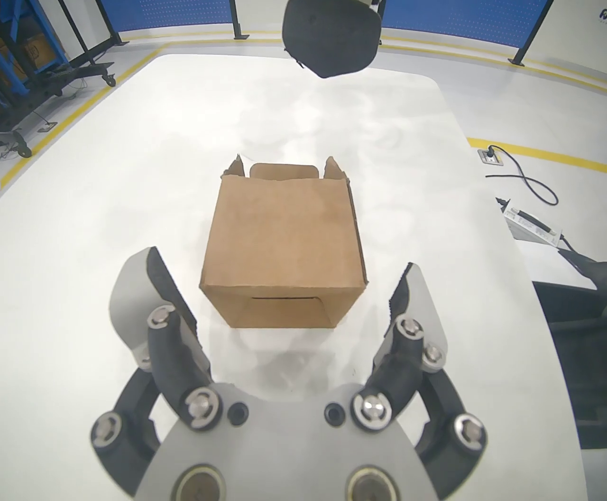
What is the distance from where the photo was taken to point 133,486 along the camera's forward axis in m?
0.051

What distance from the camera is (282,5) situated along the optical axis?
6.734 ft

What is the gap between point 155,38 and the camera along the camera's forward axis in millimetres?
2485

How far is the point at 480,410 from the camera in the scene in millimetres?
144

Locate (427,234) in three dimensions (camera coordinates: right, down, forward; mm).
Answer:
(139, -21, 225)

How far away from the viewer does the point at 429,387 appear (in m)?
0.075

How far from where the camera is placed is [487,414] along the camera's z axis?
0.143 metres

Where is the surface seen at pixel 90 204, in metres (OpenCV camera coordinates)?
(-0.219, -0.056, 0.238)

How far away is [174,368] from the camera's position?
0.066 meters

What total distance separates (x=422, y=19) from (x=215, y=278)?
10.786 ft

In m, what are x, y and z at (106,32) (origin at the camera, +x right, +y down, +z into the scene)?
(-2.128, -2.585, 2.324)

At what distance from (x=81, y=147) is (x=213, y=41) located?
3020 millimetres

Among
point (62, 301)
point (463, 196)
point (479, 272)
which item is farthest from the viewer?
point (463, 196)

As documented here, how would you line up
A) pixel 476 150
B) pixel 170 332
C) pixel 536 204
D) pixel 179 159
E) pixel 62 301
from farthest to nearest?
pixel 476 150, pixel 536 204, pixel 179 159, pixel 62 301, pixel 170 332

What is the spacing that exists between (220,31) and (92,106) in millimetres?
1665

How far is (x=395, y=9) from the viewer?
1.988 meters

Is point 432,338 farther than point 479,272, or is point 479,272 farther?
point 479,272

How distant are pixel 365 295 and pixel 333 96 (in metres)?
0.350

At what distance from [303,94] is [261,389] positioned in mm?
428

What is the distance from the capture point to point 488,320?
17.9 cm

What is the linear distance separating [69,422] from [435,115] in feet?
1.835

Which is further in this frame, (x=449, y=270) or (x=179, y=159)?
(x=179, y=159)

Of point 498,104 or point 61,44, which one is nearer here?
point 498,104
